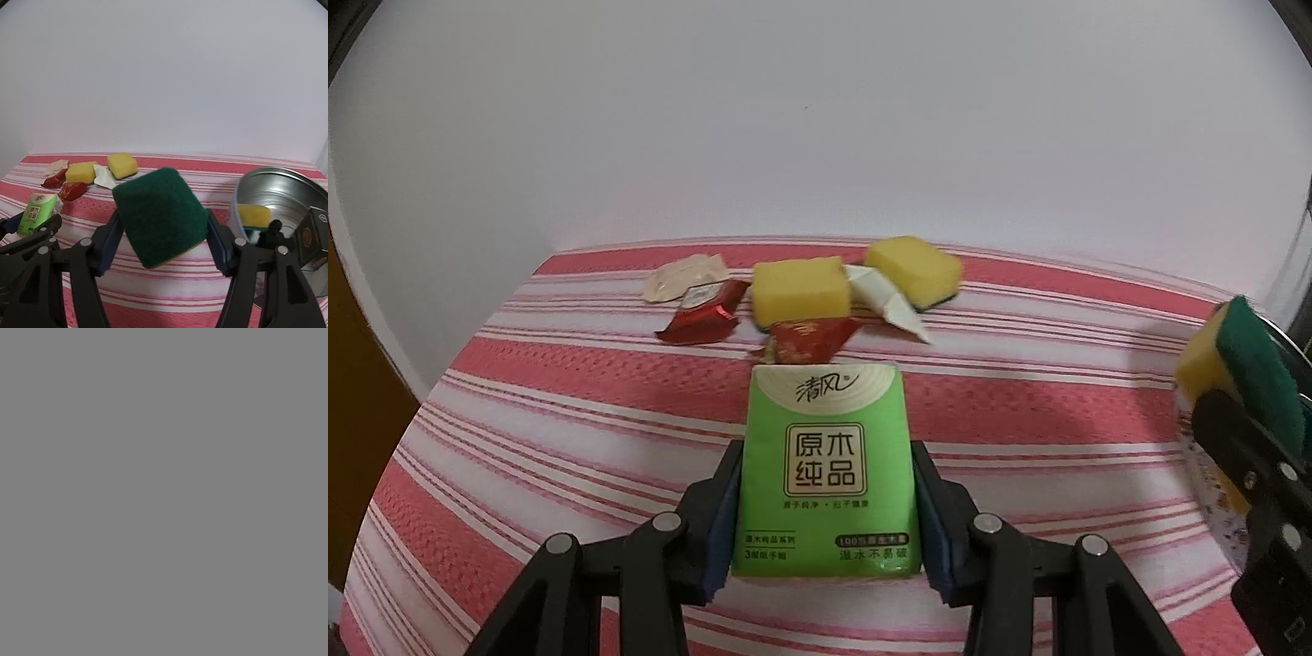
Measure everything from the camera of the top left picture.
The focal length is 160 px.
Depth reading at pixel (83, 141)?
0.425 meters or so.

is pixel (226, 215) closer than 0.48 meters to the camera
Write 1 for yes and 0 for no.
1

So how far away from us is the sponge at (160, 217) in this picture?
Approximately 0.095 meters.

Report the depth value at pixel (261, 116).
Depth: 0.365 meters.

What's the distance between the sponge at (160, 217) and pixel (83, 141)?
It's about 0.422 meters.

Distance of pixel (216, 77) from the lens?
Roughly 0.326 meters.

